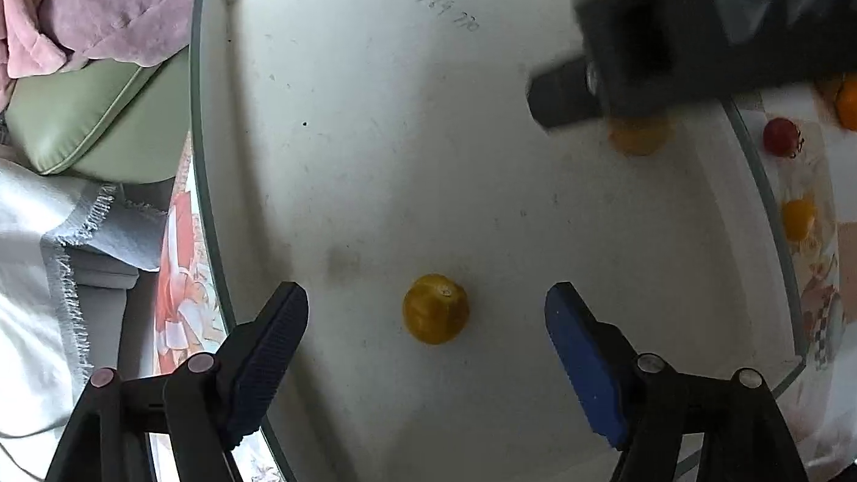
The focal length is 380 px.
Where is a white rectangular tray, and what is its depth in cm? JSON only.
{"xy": [369, 43], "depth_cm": 16.7}
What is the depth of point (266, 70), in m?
0.168
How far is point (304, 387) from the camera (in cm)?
13.2
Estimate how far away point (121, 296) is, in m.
0.573
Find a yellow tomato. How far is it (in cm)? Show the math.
Position in the image: (433, 304)
Edges: (407, 292), (462, 328)
Span in pixels = √((462 − 407)² + (328 − 292)²) = 66 px
Real span ≈ 2.2 cm
Distance from the camera = focal length × real span ÷ span in pixels = 380 × 2.2 ÷ 66 = 12.7 cm
